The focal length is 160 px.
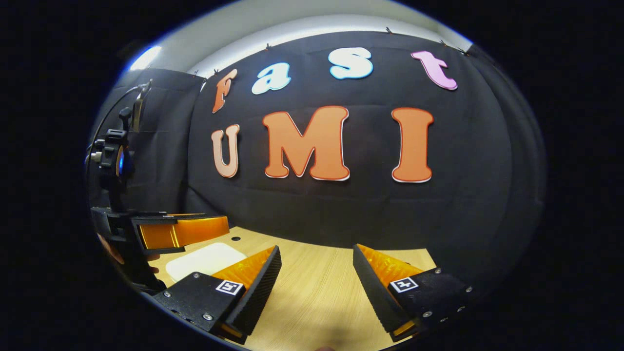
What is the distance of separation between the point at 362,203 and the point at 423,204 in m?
0.25

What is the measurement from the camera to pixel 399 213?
531 millimetres

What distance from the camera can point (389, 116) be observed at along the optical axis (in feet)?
1.55

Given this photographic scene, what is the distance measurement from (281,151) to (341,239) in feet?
1.66

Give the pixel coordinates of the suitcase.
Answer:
[204, 258]

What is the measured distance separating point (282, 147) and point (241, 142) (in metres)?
0.26

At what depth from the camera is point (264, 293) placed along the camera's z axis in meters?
0.08

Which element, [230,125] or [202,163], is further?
[202,163]

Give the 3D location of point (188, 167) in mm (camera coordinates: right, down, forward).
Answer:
(-949, -101, 903)

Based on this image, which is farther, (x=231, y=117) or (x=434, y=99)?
(x=231, y=117)

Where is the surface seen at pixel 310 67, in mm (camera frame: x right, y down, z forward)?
(-19, -590, 545)

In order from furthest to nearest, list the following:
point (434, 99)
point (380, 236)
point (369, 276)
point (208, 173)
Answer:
point (208, 173)
point (380, 236)
point (434, 99)
point (369, 276)

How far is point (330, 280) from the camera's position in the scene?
455 mm

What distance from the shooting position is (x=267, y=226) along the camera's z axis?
765 millimetres

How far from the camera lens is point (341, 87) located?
0.51 metres

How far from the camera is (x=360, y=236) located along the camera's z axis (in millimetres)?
612

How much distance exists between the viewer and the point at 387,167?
0.51 meters

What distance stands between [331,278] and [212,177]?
886 millimetres
